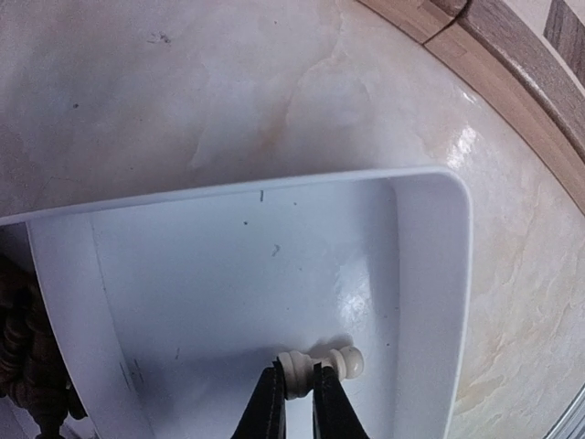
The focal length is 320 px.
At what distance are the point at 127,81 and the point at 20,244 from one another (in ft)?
0.227

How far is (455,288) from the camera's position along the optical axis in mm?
74

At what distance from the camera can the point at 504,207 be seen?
10.7 centimetres

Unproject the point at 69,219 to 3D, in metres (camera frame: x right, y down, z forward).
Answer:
(-0.063, 0.000, 0.076)

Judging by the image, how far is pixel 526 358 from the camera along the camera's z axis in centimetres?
12.1

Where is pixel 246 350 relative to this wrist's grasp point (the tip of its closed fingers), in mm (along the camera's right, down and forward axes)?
(-17, -7, 6)

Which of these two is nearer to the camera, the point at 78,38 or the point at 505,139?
the point at 78,38

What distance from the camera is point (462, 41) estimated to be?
0.260 ft

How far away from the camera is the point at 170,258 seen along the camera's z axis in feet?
0.307

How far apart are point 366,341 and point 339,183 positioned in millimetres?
55

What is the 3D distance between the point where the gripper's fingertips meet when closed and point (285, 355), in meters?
0.009

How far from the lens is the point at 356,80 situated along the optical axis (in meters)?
0.095

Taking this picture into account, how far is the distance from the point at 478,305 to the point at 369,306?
49mm

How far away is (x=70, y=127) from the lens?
3.41 inches

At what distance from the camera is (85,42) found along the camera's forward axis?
0.083 metres

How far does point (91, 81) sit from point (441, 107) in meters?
0.118

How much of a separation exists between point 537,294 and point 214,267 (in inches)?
5.45

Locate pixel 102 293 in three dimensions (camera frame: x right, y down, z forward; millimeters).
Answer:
(-62, 24, 91)

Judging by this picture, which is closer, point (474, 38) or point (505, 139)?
point (474, 38)

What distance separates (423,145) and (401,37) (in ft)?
0.127

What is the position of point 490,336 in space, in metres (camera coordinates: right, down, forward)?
(0.084, 0.050, 0.115)

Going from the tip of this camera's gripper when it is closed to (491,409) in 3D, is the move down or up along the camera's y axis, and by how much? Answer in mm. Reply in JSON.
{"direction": "down", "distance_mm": 45}

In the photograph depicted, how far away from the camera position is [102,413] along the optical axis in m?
0.073

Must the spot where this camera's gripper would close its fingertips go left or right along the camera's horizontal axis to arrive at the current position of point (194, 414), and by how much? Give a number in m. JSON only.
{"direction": "left", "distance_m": 0.038}
